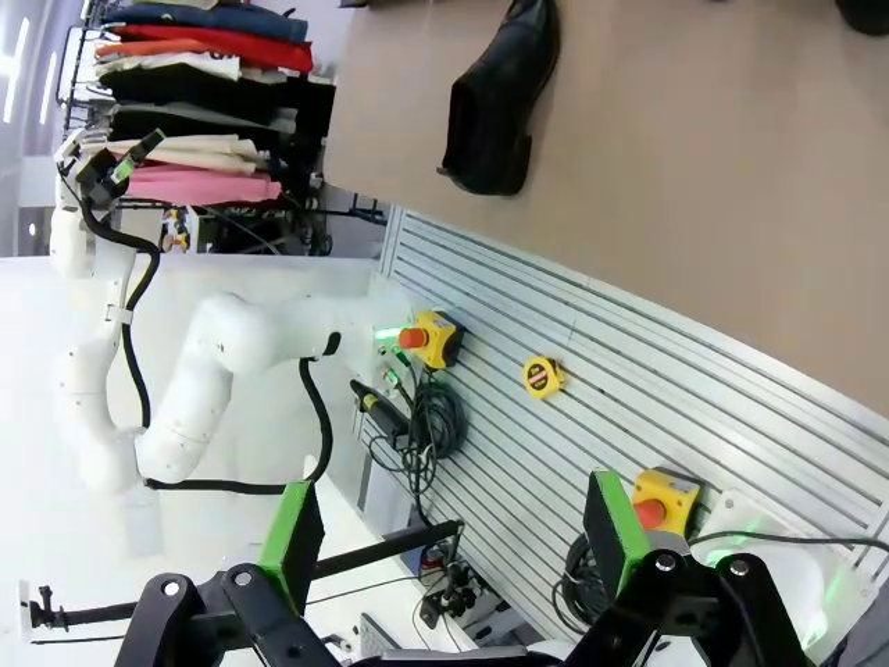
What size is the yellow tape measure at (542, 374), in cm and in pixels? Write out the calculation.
Physical size ≈ 6.1 cm
Opposite edges: (534, 357), (552, 394)
Apparent size = √((552 − 534)² + (394 − 357)²) = 41 px
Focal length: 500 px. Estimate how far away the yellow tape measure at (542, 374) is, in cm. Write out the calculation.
Depth = focal length × physical size ÷ apparent size = 500 × 6.1 ÷ 41 = 74.4 cm
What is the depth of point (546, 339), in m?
0.739
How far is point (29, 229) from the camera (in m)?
2.213
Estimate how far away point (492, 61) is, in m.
0.493
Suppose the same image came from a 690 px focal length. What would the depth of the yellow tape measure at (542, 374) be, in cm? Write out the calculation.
Depth = focal length × physical size ÷ apparent size = 690 × 6.1 ÷ 41 = 102.7 cm
